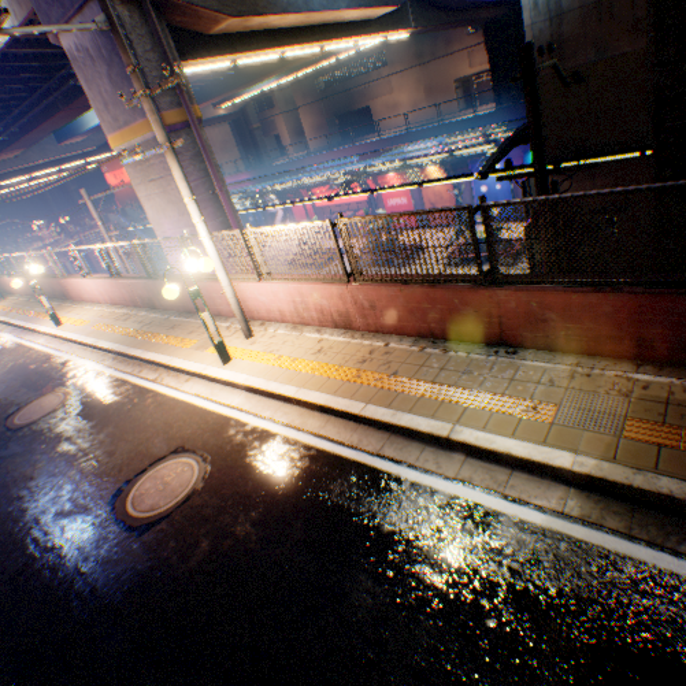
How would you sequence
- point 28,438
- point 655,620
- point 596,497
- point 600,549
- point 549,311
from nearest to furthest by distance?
point 655,620, point 600,549, point 596,497, point 549,311, point 28,438

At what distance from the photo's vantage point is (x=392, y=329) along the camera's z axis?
7.83 metres

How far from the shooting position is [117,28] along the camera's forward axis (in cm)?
687

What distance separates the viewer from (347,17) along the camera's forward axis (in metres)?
16.2

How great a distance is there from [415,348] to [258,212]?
126 ft

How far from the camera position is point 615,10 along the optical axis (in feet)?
37.9

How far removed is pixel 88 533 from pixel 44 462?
2782mm

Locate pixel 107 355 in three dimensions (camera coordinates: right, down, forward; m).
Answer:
(-6.37, 0.30, 11.99)

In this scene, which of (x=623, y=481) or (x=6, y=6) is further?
(x=6, y=6)

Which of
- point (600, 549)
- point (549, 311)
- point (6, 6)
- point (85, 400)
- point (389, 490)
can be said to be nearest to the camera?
point (600, 549)

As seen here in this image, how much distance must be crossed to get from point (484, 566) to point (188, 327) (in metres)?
9.29

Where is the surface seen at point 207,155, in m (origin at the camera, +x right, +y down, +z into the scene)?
(-3.86, -5.35, 12.08)

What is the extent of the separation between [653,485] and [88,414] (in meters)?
9.65

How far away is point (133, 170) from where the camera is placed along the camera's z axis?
43.3 feet

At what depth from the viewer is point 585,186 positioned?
14.5m

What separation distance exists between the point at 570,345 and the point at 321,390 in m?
3.70

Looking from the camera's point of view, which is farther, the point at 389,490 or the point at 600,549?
the point at 389,490

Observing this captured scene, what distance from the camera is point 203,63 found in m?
13.3

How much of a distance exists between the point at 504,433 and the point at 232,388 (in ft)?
16.8

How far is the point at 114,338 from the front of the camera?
12.4 metres

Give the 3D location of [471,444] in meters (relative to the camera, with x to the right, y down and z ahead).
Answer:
(1.51, 1.17, 5.24)

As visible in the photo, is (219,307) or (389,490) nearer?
(389,490)

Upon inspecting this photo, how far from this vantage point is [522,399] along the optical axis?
5582mm
